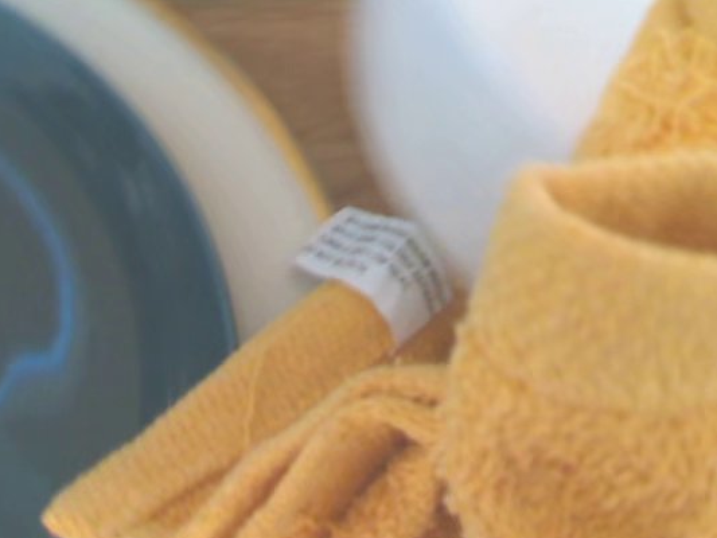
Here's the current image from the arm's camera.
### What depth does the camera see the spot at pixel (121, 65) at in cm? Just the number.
19.2

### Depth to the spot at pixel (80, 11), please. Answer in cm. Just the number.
19.5

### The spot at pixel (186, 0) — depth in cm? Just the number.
20.3

